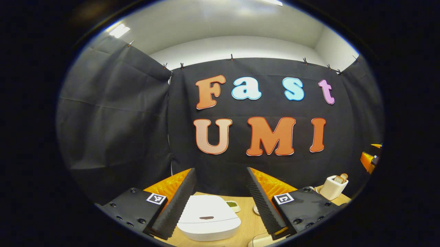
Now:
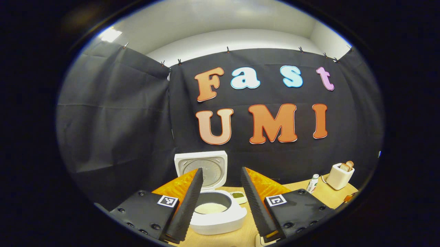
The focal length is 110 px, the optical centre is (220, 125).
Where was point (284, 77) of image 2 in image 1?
[285, 90]
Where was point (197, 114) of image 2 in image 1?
[195, 122]
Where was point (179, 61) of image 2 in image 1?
[182, 65]
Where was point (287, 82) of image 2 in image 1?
[288, 95]
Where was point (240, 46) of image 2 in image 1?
[244, 55]
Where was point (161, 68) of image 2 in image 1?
[162, 71]
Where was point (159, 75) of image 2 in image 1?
[160, 78]
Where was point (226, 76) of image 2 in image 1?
[228, 85]
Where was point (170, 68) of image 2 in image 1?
[172, 71]
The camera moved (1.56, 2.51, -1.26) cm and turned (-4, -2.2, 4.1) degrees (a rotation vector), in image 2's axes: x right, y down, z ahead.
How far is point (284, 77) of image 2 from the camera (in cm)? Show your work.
Same point in image 1: (285, 90)
Lens distortion: too large to triangulate
Estimated depth ≈ 68.3 cm
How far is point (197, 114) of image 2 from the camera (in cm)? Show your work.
Same point in image 1: (195, 122)
Lens distortion: small
With the camera's turn undone = (195, 122) rotated by (4, 2.2, -4.1) degrees = (199, 116)
Parallax in x = 199 − 197 = 2 px, too small to triangulate
Estimated depth ≈ 95.2 cm
